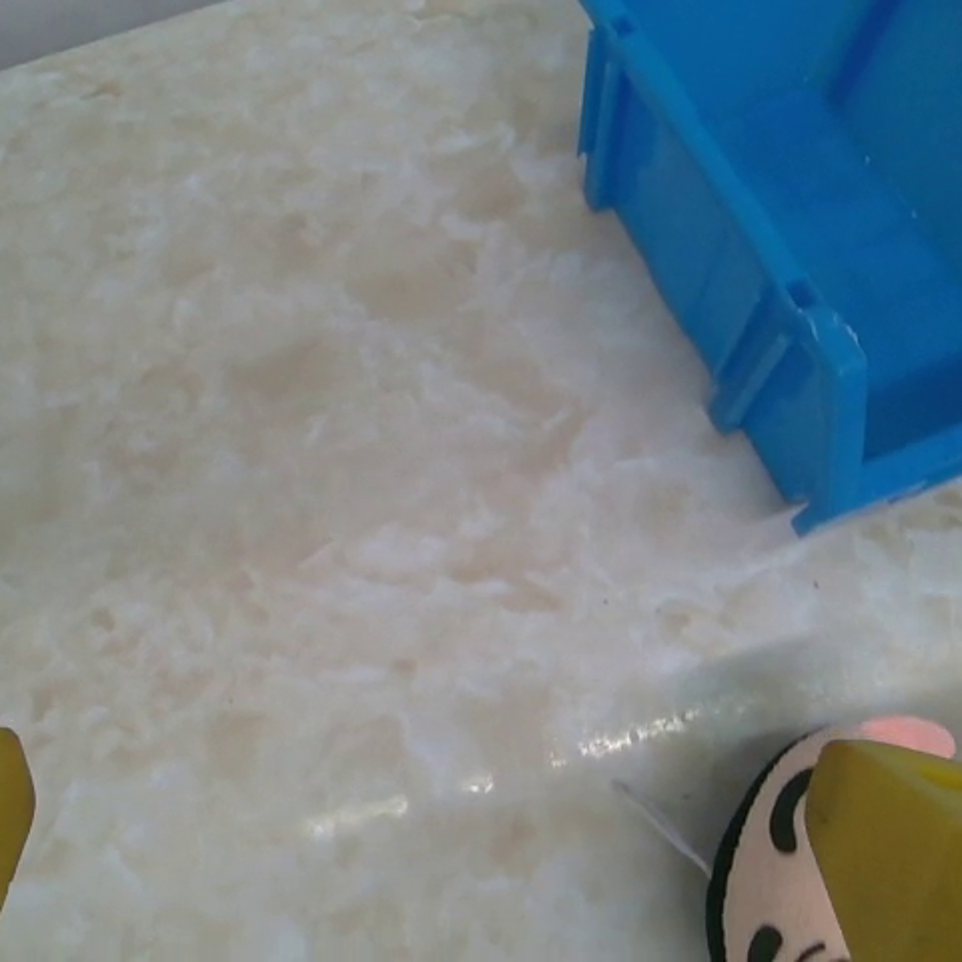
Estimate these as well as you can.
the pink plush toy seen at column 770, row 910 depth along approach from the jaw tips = 9 cm.
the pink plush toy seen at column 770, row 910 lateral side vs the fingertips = Right.
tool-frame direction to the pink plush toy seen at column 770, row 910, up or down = Down.
